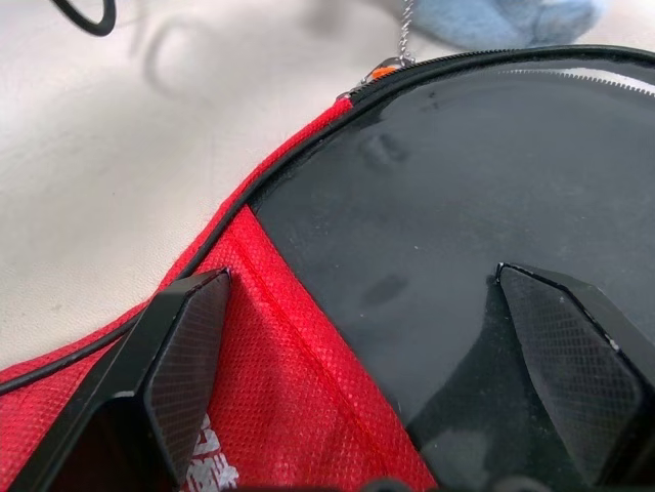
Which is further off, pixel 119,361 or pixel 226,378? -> pixel 226,378
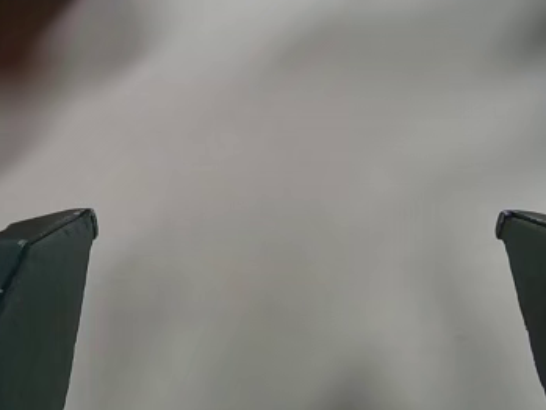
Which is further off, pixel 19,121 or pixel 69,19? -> pixel 69,19
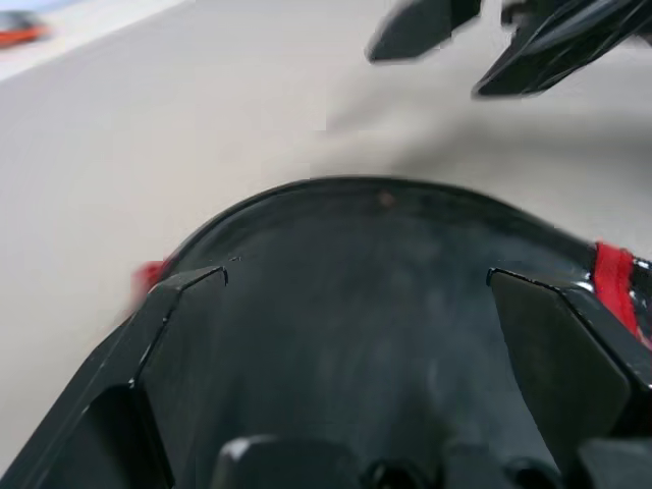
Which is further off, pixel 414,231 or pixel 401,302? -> pixel 414,231
